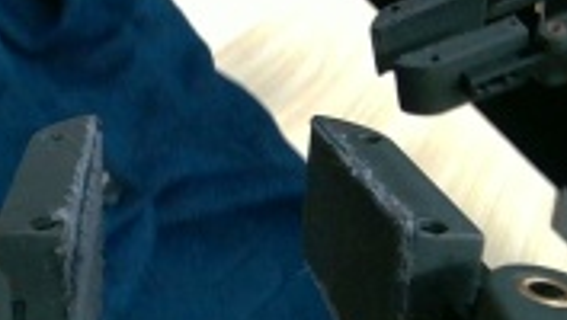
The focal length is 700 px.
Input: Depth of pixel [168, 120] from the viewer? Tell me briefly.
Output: In camera coordinates, pixel [168, 120] has a depth of 29.3 centimetres.
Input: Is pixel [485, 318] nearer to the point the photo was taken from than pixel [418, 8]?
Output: Yes
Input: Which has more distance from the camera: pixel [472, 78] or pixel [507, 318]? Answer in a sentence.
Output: In this photo, of pixel [507, 318] and pixel [472, 78], the more distant one is pixel [472, 78].
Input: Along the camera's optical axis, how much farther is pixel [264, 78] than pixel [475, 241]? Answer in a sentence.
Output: Along the optical axis, pixel [264, 78] is offset behind pixel [475, 241] by 28.4 centimetres.
